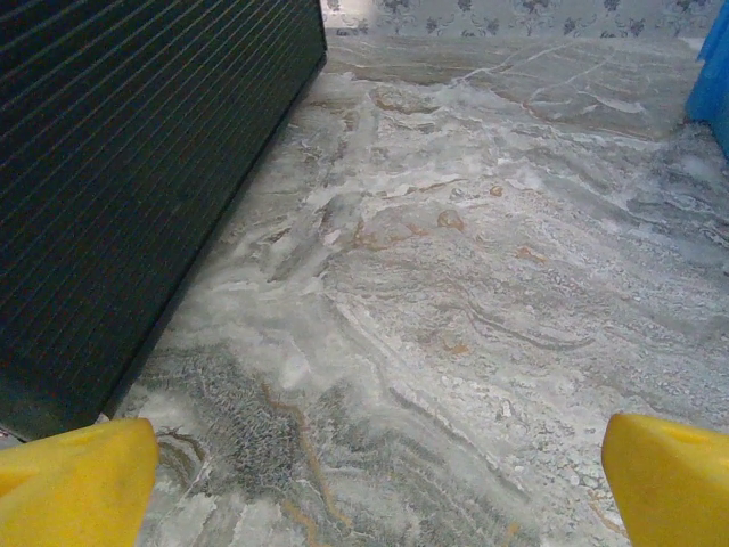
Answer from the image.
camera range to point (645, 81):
30.3 cm
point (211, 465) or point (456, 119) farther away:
point (456, 119)
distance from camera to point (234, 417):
17.0 cm
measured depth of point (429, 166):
26.0 cm
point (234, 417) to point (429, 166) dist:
17.1 cm
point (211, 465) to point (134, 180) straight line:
10.6 cm
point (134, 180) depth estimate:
15.9 cm
